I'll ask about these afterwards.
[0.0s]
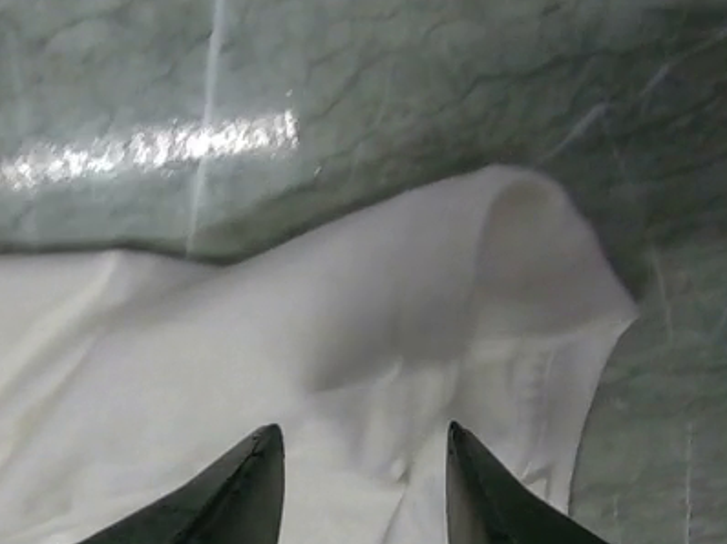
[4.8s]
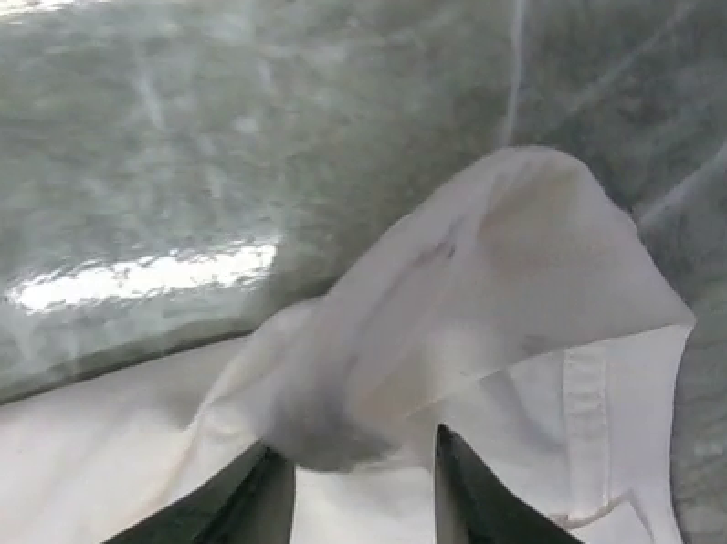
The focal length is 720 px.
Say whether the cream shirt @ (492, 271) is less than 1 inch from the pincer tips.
No
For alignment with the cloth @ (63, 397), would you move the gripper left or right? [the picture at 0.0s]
Left
